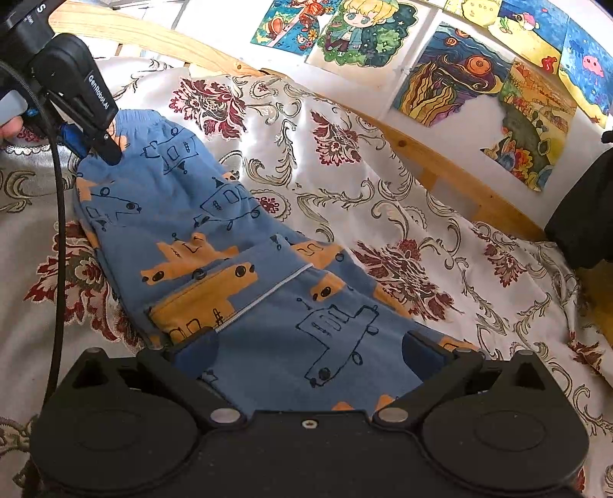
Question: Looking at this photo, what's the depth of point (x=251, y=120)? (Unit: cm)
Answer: 43.6

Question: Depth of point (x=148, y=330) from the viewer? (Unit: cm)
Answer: 12.6

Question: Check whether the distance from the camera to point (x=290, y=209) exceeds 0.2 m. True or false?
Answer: true

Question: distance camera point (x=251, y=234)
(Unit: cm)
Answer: 25.7

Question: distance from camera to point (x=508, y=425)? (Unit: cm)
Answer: 4.5

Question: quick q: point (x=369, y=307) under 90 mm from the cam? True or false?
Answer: false

